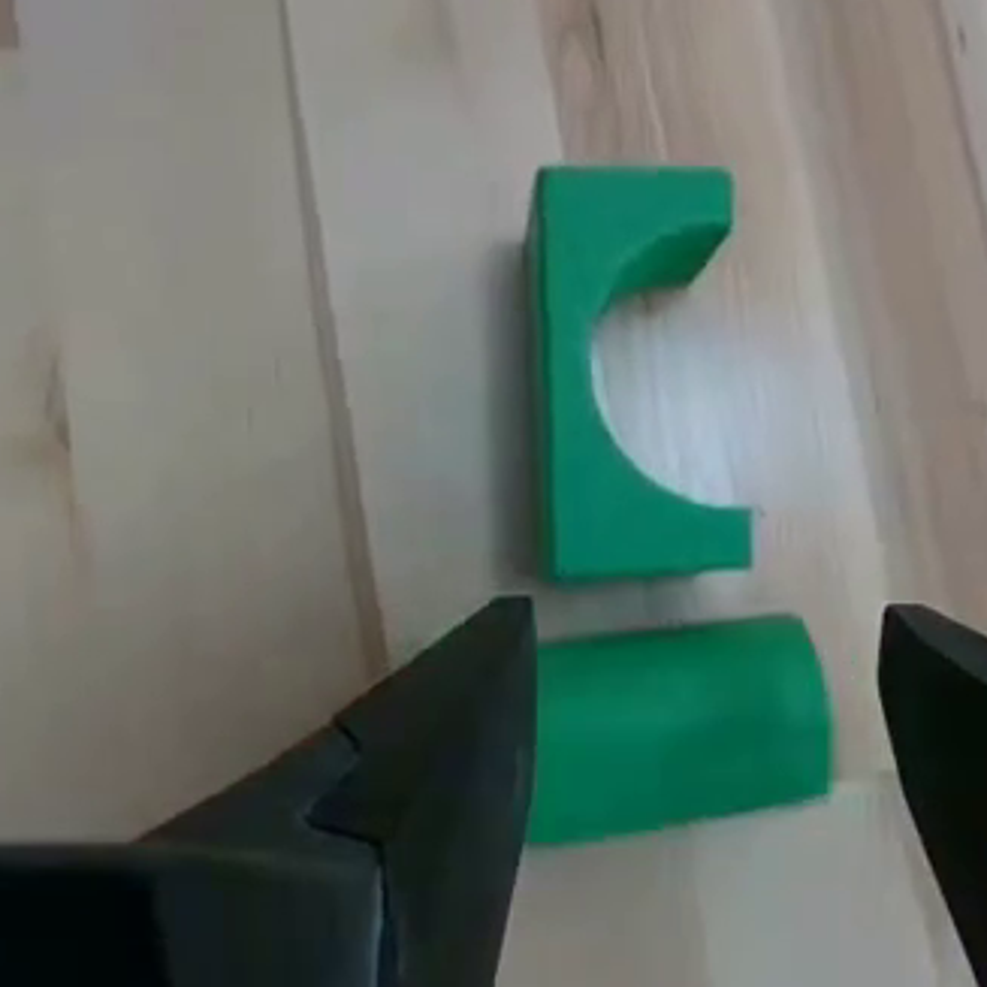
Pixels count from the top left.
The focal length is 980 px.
After rotating the image 180 degrees, would the short green cylinder @ <671, 722> be shown lower than the green arch block @ <571, 378>?
A: yes B: no
B: no
Cropping in from just one edge, from which edge, top or bottom, would the short green cylinder @ <671, 722> survive longer than the green arch block @ <571, 378>?
A: bottom B: top
B: top
